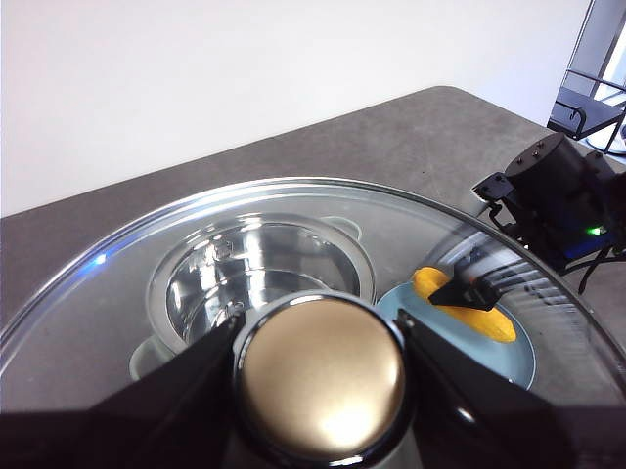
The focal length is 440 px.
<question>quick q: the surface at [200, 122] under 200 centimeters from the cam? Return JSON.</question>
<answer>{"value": true}</answer>
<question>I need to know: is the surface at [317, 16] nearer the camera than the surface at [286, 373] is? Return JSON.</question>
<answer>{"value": false}</answer>
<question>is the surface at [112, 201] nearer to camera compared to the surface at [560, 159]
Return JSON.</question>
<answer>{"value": false}</answer>
